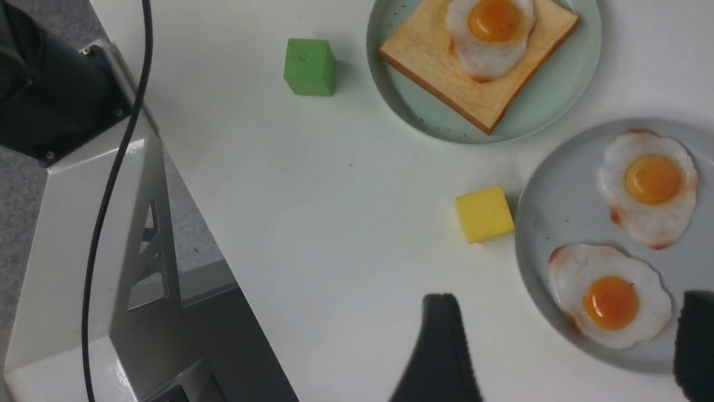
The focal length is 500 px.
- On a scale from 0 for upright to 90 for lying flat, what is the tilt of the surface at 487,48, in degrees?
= 82
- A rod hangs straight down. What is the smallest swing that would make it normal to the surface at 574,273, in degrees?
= 4
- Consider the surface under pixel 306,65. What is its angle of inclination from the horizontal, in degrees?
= 3
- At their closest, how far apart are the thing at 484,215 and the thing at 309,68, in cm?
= 14.3
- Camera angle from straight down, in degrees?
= 15
